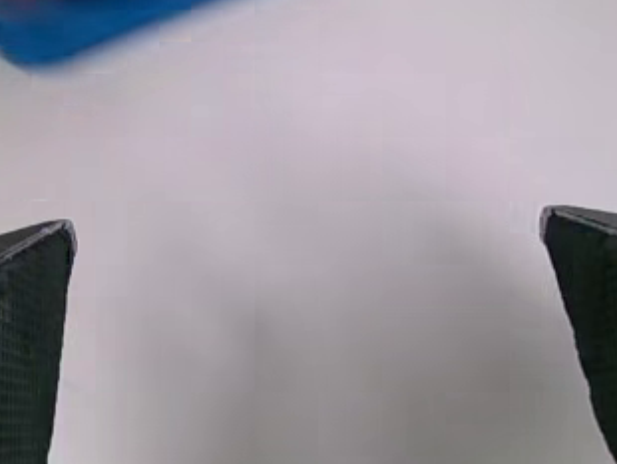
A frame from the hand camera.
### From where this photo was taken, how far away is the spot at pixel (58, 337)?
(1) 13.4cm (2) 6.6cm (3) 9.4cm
(3) 9.4cm

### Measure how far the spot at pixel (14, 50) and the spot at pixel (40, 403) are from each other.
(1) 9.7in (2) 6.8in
(2) 6.8in

